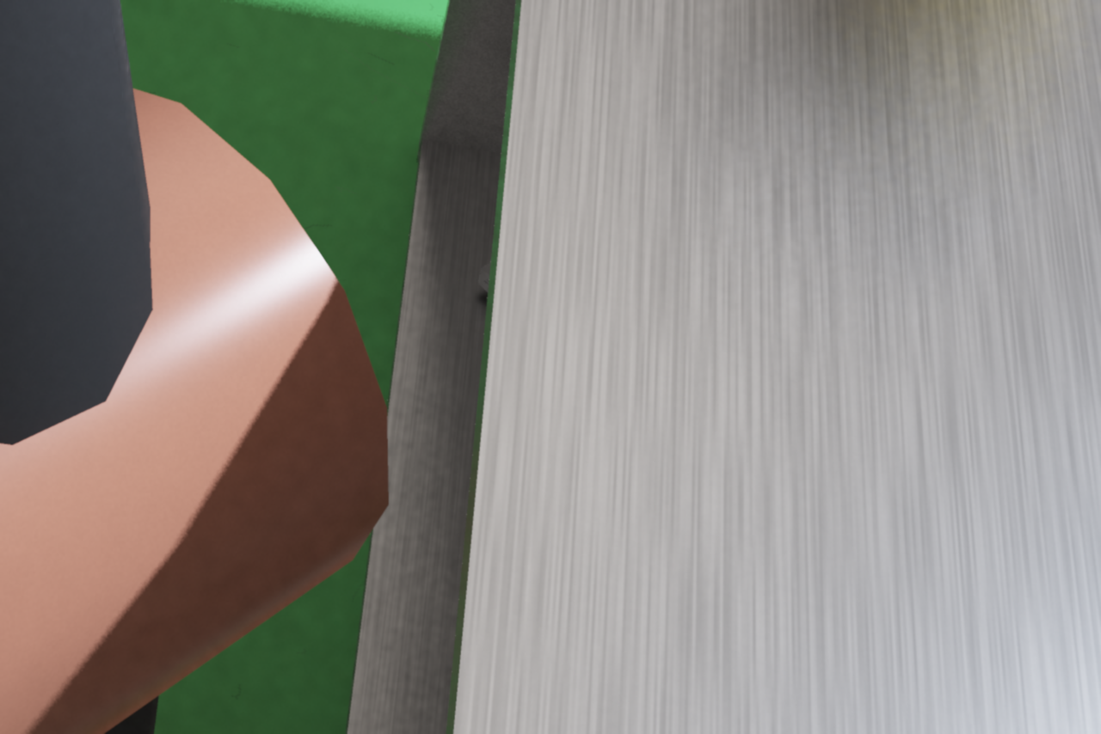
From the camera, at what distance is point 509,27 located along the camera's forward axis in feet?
2.421

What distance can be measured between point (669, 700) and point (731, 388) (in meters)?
0.060

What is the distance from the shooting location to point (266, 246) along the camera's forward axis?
1.358 ft

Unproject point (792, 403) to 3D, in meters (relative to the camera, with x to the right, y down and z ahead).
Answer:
(0.037, 0.006, 0.386)

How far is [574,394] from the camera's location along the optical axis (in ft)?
1.243

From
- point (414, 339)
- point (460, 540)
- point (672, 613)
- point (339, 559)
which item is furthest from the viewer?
point (414, 339)

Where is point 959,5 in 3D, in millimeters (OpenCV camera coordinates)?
(75, -66, 460)

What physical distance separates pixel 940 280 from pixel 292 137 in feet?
1.304

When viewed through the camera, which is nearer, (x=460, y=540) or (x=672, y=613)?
(x=672, y=613)

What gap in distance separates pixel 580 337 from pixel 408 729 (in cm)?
26.4

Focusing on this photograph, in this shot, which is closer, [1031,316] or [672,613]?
[672,613]

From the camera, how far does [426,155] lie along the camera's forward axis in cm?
76.8

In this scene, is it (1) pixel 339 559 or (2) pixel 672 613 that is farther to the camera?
(1) pixel 339 559

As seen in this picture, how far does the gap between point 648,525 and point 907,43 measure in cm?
12.7

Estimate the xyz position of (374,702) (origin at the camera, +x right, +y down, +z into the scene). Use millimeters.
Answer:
(-44, 85, 633)

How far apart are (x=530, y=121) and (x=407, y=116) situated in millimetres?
380

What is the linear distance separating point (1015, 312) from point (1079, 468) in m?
0.033

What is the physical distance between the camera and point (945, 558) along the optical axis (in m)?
0.371

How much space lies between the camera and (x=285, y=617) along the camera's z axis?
0.657 metres

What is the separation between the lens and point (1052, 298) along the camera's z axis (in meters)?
0.412

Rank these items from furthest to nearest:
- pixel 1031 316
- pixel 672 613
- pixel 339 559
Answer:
pixel 339 559
pixel 1031 316
pixel 672 613

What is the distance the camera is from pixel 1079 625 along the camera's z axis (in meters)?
0.367

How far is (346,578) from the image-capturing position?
0.669m
